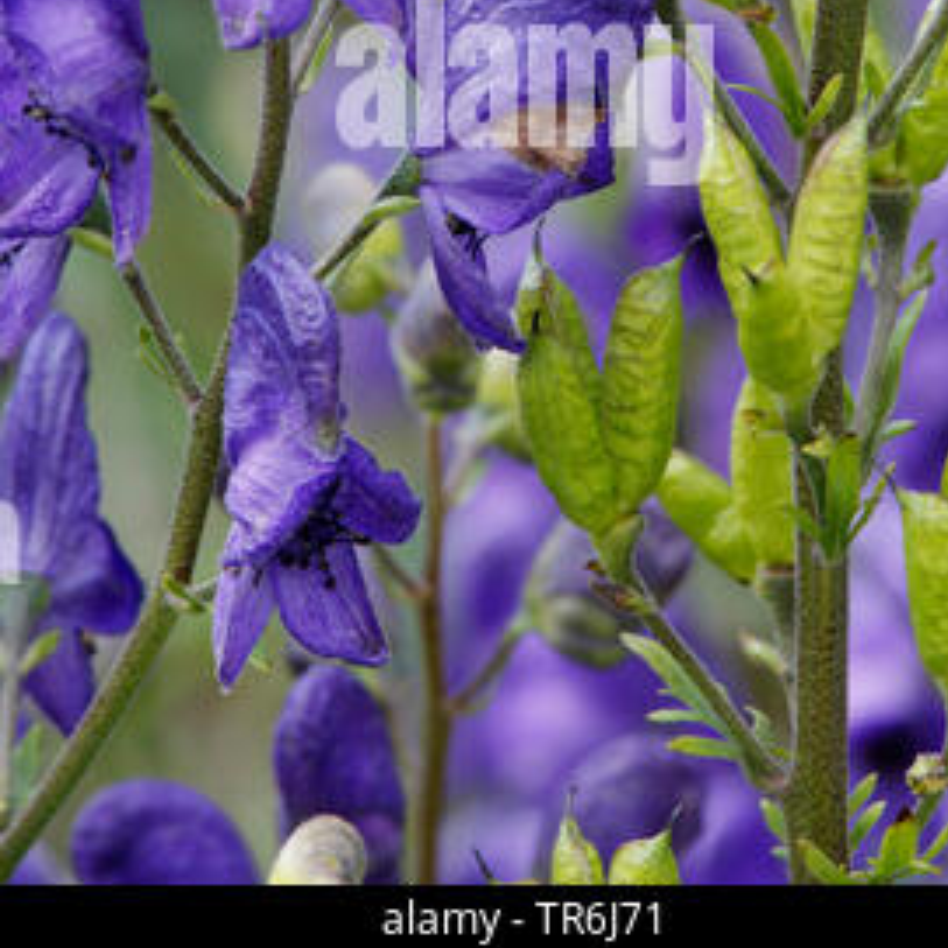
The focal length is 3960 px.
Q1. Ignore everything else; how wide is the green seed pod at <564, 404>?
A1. Around 0.6cm, I'd say.

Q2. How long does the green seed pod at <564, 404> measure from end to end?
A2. It's 2.0cm long.

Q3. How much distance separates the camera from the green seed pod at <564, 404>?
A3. The depth is 28.7cm.

